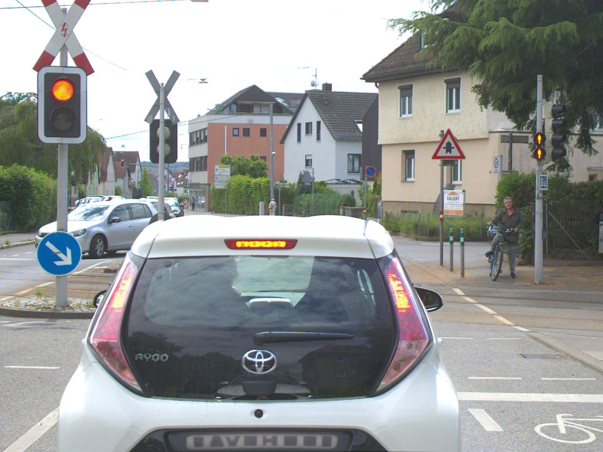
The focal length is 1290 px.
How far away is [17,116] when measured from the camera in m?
75.0

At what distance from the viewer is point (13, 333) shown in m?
15.0

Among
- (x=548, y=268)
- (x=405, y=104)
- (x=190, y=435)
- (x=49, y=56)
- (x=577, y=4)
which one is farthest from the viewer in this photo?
(x=405, y=104)

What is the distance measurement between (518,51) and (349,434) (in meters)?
21.2

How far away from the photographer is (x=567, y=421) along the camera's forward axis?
31.0 ft

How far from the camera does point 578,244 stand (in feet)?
93.0

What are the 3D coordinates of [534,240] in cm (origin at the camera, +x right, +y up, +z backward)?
(519, -31, -2869)

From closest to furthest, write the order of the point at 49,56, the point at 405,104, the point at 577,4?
the point at 49,56 → the point at 577,4 → the point at 405,104

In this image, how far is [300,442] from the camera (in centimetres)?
495

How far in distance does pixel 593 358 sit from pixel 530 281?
12.4 m

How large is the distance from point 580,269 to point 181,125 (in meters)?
9.66

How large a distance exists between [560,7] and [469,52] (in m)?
2.17

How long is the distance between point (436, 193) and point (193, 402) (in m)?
50.4

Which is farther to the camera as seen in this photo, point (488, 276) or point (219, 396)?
point (488, 276)

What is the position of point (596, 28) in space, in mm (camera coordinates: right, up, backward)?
(5943, 3954, -25988)

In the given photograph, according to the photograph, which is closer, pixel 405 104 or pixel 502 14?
pixel 502 14

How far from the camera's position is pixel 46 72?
17.2 meters

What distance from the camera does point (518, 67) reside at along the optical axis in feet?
83.9

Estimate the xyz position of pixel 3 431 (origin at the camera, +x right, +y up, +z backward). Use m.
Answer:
(-1.98, -1.36, -8.60)

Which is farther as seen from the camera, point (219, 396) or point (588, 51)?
point (588, 51)

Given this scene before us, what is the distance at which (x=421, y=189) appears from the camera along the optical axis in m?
56.1

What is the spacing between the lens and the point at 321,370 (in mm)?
4972

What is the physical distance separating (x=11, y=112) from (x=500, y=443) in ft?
230
